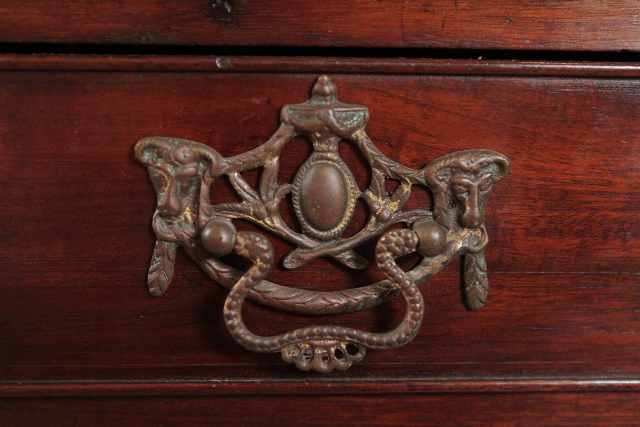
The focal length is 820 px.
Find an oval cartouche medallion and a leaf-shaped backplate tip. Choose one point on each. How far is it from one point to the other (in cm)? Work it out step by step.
Oval cartouche medallion: pixel (324, 197), depth: about 26.1 cm
Leaf-shaped backplate tip: pixel (161, 267), depth: about 27.0 cm
Difference across the image: about 5.8 cm
Depth difference = 27.0 - 26.1 = 0.9 cm
Total distance = sqrt(difference across the image^2 + depth difference^2) = sqrt(5.8^2 + 0.9^2) = 5.9 cm
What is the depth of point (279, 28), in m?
0.251
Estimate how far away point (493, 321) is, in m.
0.284
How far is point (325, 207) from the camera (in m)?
0.262
